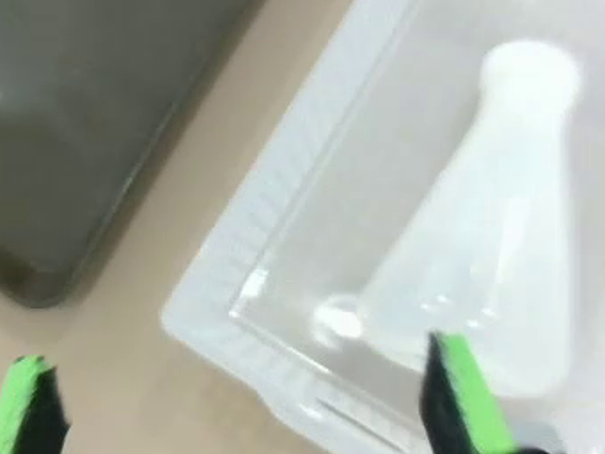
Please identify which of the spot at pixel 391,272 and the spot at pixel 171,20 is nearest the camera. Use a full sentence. Measured from the camera, the closer of the spot at pixel 391,272 and the spot at pixel 171,20 is the spot at pixel 391,272.
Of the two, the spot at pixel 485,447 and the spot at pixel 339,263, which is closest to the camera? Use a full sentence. The nearer to the camera, of the spot at pixel 485,447 and the spot at pixel 339,263, is the spot at pixel 485,447.
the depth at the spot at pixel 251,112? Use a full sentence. Seen from the camera, the spot at pixel 251,112 lies at a depth of 380mm.
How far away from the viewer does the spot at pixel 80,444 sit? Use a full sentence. Seen from the camera, the spot at pixel 80,444 lies at a depth of 367mm.
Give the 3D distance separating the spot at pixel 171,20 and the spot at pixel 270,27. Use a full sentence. The 3D distance between the spot at pixel 171,20 and the spot at pixel 270,27 comes to 64mm.
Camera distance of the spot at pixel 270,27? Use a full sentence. Relative to the camera, the spot at pixel 270,27 sits at a depth of 387mm.
